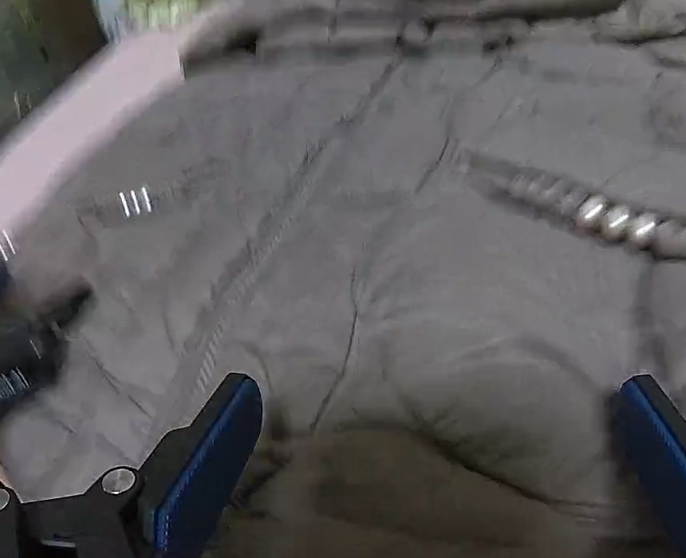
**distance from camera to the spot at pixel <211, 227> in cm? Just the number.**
22.8

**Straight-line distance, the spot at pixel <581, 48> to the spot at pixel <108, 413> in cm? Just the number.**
30.4

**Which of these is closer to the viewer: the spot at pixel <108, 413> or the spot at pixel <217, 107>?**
spot at pixel <108, 413>

